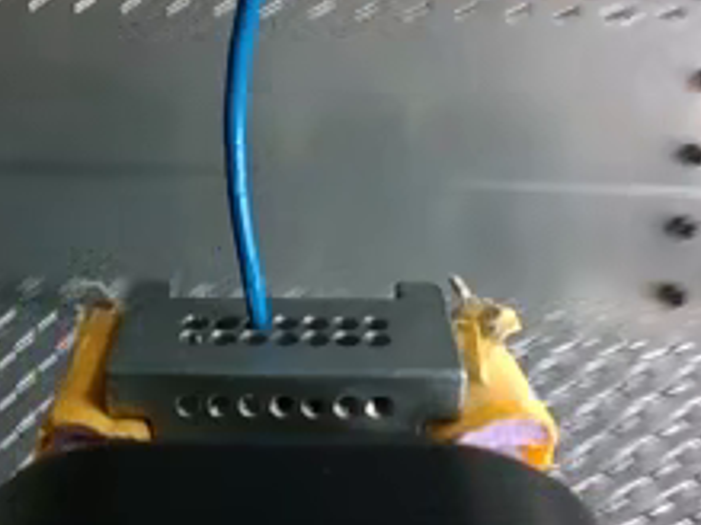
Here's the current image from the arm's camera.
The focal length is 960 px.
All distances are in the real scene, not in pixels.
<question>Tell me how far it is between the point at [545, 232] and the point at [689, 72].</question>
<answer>about 0.09 m</answer>
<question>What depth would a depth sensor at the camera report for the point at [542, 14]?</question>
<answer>about 0.42 m</answer>
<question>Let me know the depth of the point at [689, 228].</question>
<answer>about 0.44 m</answer>
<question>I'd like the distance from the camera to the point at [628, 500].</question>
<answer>about 0.47 m</answer>
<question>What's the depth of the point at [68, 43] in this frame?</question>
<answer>about 0.43 m</answer>
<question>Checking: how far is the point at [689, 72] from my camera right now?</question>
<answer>about 0.43 m</answer>
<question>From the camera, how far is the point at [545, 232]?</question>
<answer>about 0.45 m</answer>
